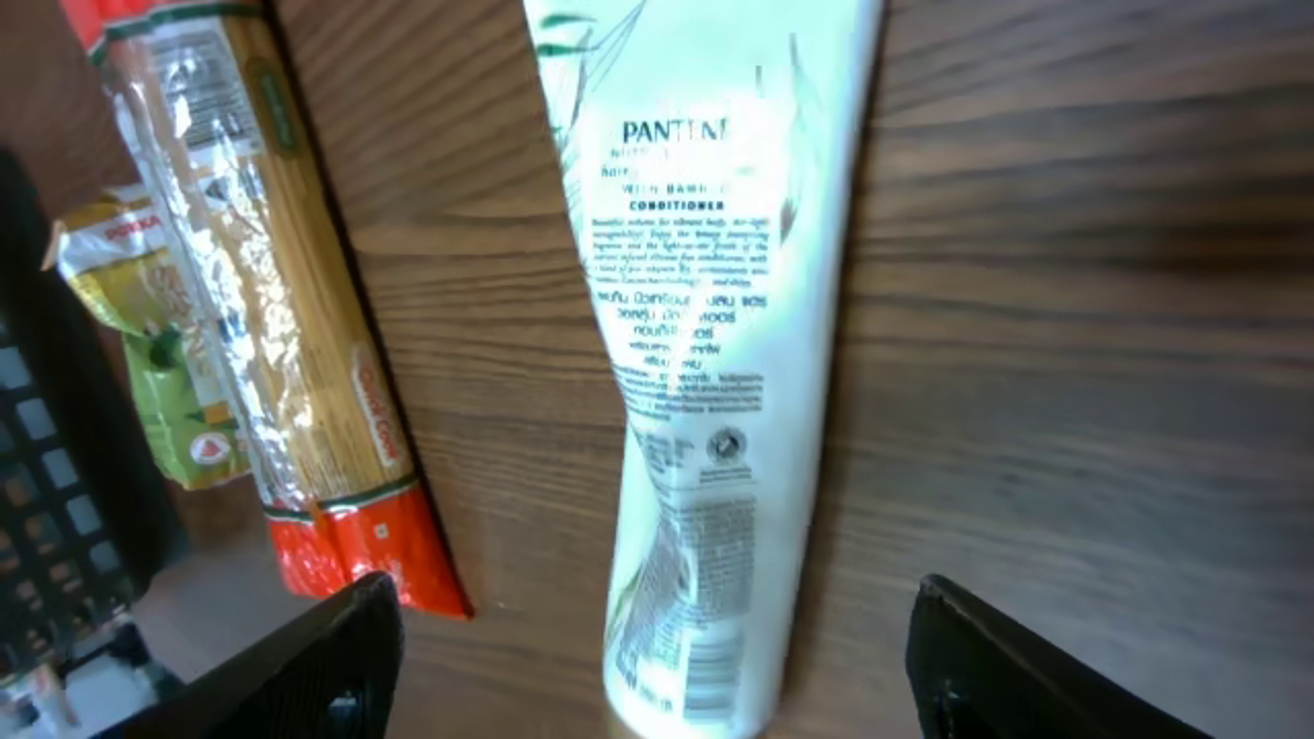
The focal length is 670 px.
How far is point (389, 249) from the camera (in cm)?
24.3
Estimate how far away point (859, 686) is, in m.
0.184
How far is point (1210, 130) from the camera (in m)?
0.106
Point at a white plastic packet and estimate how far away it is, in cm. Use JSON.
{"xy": [705, 91], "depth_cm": 12.7}
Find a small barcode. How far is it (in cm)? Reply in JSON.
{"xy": [713, 655], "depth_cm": 15.6}
